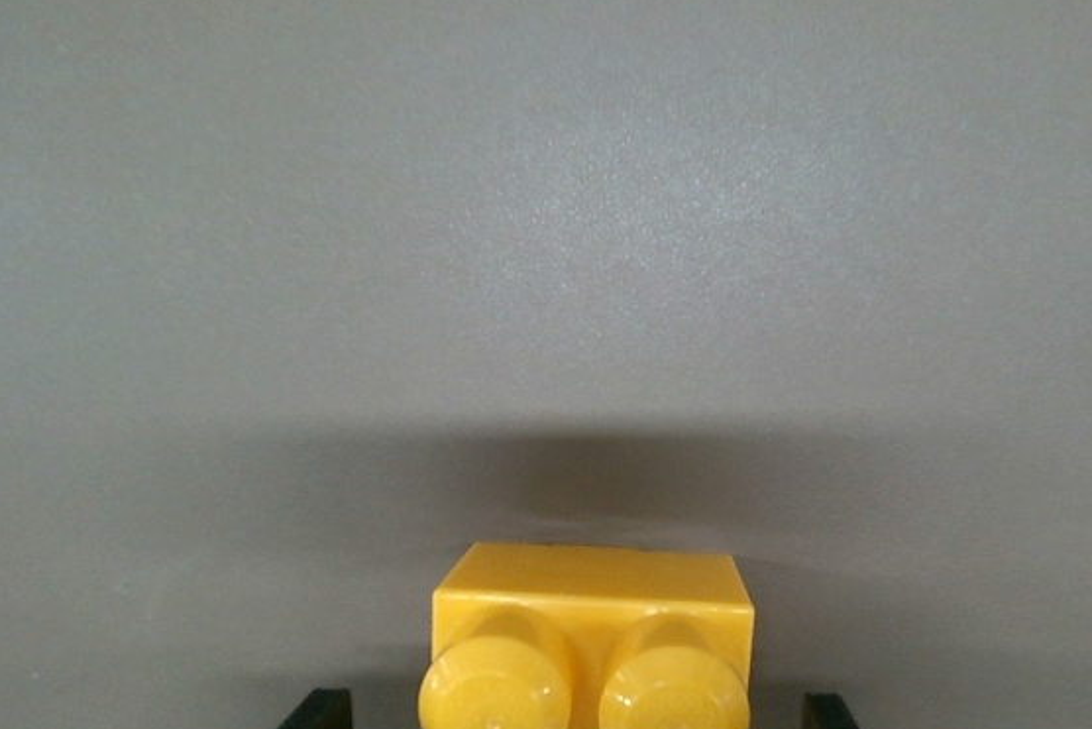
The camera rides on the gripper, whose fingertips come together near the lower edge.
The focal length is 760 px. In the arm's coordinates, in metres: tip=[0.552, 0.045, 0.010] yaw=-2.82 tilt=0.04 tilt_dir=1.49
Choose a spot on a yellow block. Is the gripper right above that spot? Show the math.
Yellow block: at (603, 647)
Going straight down, the gripper lands at: (580, 709)
Error right in the image ~ 0.006 m
Error up in the image ~ 0.020 m
Image right, in the arm's axes = (cos(yaw), sin(yaw)) = (cos(-2.82), sin(-2.82)) = (-0.949, -0.316)
Image up, in the arm's axes = (-sin(yaw), cos(yaw)) = (0.316, -0.949)
Move = error right * image right + error up * image up = 0.006 * (-0.949, -0.316) + 0.020 * (0.316, -0.949) = (0.001, -0.021) m
Target = tip + move = (0.552, 0.045) + (0.001, -0.021) = (0.553, 0.024) m
Distance to move = sqrt(0.001**2 + (-0.021)**2) = 0.021 m
Lined up (within 0.02 m)? 0.021 >= 0.02, so no
